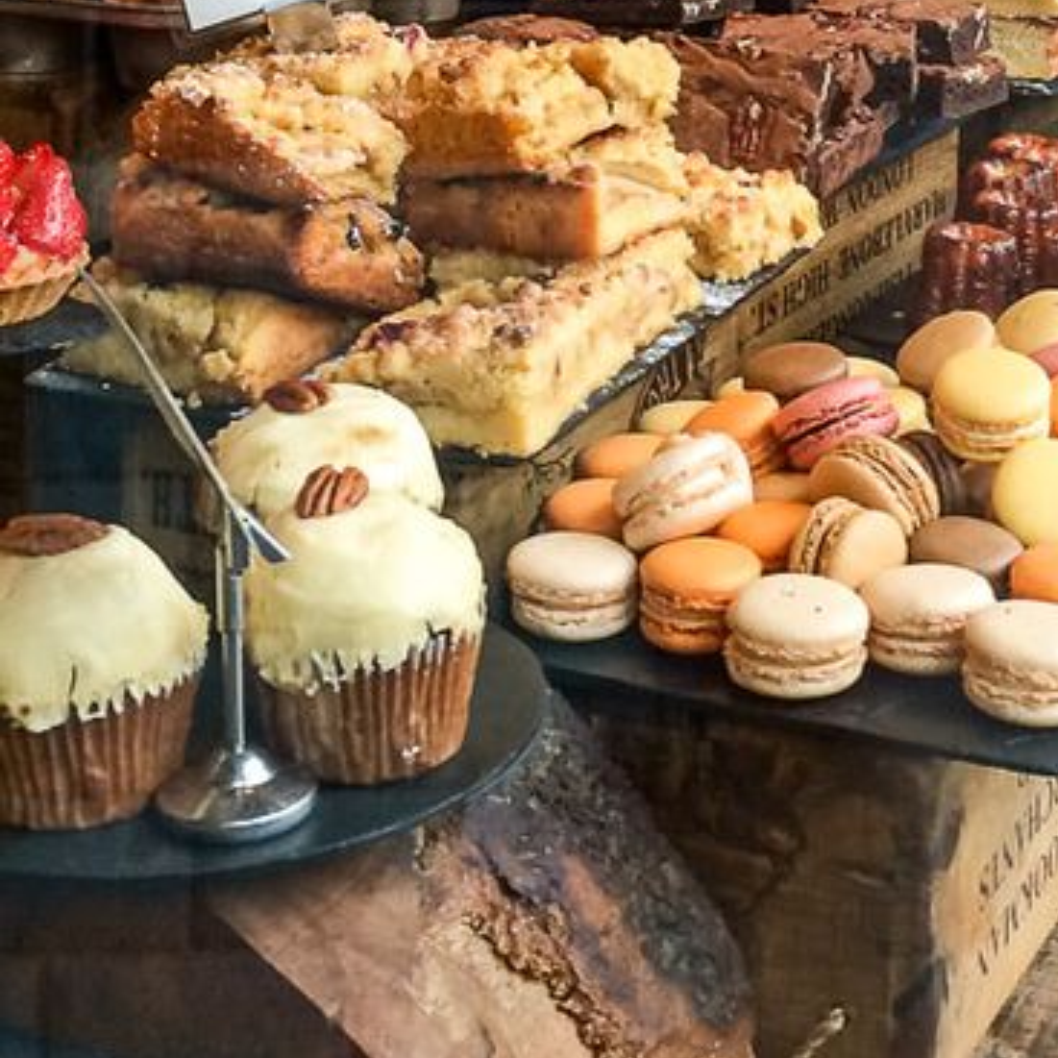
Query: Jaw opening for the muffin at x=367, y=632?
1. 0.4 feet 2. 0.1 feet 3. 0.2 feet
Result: 3
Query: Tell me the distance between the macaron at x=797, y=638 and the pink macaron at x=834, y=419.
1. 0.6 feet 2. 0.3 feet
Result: 1
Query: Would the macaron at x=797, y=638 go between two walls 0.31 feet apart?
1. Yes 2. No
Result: 1
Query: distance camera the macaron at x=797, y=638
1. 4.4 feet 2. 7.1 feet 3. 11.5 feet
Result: 1
